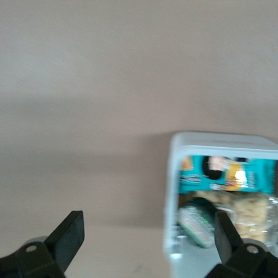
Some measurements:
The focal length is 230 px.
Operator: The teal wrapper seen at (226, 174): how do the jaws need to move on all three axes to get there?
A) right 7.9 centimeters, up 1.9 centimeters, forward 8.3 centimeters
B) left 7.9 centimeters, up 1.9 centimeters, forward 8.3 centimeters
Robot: A) right 7.9 centimeters, up 1.9 centimeters, forward 8.3 centimeters
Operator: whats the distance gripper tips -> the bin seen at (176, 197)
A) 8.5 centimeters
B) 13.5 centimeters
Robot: A) 8.5 centimeters
